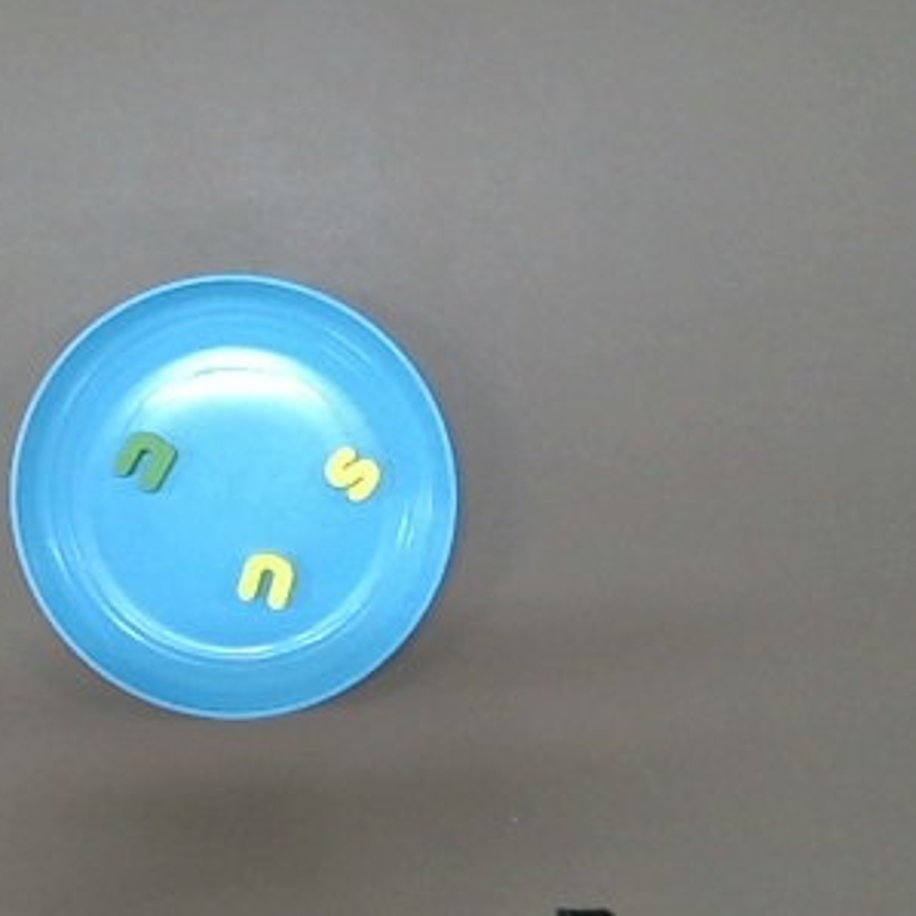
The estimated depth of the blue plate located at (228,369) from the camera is 54.3 cm.
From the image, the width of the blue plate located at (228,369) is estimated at 20.0 cm.
